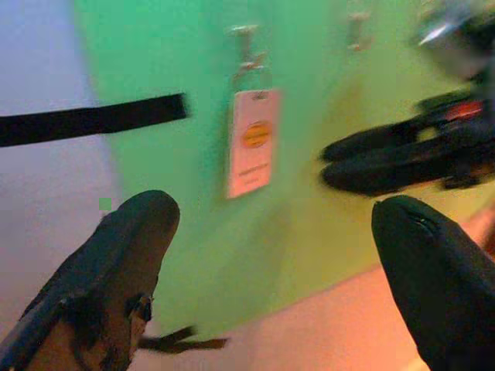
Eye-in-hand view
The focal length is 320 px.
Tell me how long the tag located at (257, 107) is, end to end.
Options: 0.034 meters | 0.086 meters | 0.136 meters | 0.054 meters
0.086 meters

